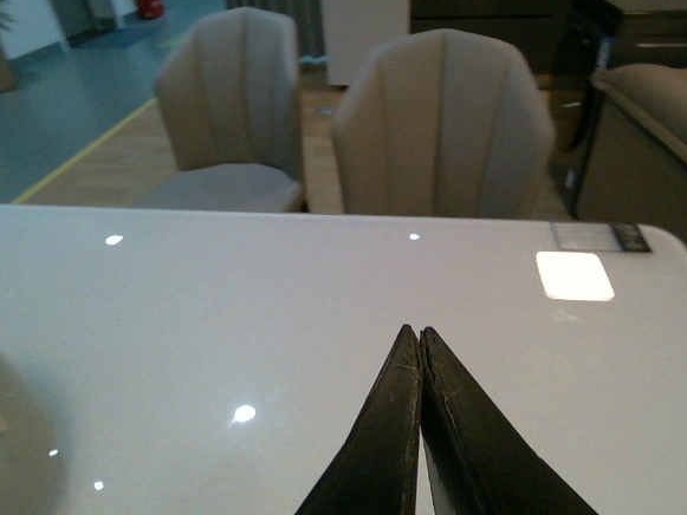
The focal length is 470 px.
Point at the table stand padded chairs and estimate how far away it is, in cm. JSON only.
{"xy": [445, 126], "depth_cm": 99.5}
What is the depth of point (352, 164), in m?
0.96
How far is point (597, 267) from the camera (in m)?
0.68
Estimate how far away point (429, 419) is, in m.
0.08
